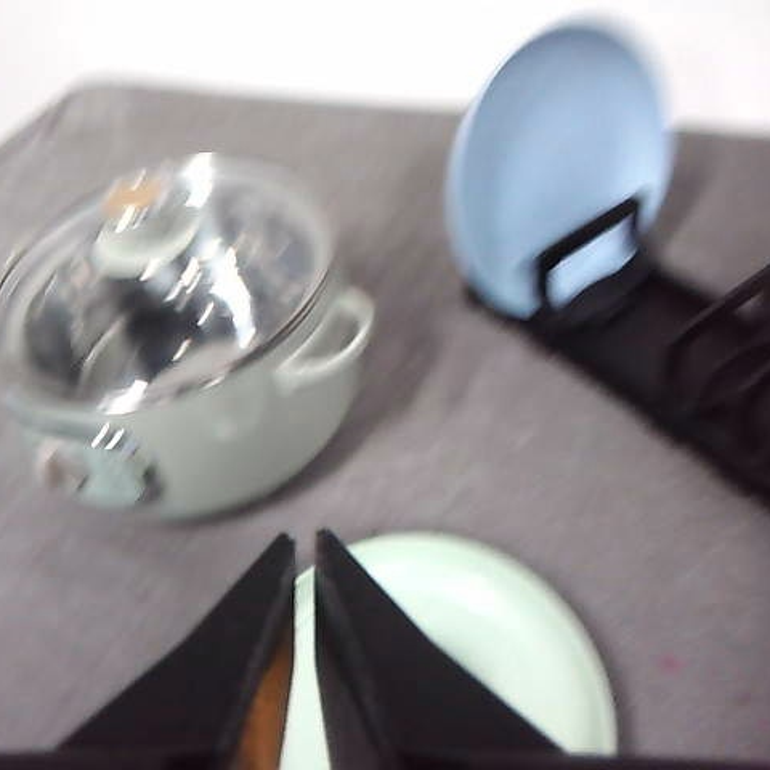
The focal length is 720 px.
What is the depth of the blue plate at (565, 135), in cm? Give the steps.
Actual size ≈ 19.5 cm
Edges: (451, 237), (654, 83)
Size in pixels = sqrt((654 - 451)^2 + (237 - 83)^2) = 255 px
Distance = focal length * actual size / size in pixels = 720 * 19.5 / 255 = 55.1 cm
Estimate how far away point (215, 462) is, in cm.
45.2
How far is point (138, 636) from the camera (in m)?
0.47
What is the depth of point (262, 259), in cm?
57.0
